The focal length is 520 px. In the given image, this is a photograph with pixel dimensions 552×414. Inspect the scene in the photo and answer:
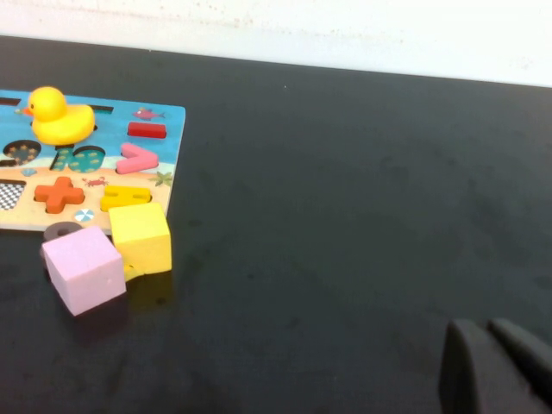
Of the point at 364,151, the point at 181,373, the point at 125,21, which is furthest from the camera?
the point at 125,21

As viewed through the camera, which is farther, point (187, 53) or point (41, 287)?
point (187, 53)

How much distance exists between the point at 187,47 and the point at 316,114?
0.569ft

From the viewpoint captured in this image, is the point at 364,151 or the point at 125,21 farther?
the point at 125,21

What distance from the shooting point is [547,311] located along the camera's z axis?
0.366m

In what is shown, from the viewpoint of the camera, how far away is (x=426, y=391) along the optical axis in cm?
31.0

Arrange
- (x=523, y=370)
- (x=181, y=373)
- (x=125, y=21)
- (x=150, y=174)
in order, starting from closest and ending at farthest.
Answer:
(x=523, y=370), (x=181, y=373), (x=150, y=174), (x=125, y=21)

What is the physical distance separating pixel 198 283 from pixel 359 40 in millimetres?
360

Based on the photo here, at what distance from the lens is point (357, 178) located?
1.464 feet

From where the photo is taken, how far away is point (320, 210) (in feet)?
1.348

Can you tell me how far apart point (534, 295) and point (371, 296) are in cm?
12.1

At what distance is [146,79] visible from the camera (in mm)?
522

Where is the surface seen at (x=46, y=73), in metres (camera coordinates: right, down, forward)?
(-0.216, -0.135, 0.509)

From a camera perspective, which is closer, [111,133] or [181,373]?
[181,373]

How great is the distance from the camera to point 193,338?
31.5cm

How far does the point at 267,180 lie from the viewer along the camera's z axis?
43.0cm

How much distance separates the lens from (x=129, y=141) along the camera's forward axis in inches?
17.23

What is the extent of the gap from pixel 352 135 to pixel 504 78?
24.0cm

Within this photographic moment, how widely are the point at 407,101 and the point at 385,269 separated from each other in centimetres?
24.8

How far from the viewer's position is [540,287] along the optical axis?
381 mm

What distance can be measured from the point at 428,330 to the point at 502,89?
1.224 feet

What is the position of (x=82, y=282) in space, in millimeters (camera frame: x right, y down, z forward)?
(-107, 40, 302)

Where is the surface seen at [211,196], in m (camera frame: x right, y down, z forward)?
(-0.045, -0.013, 0.406)
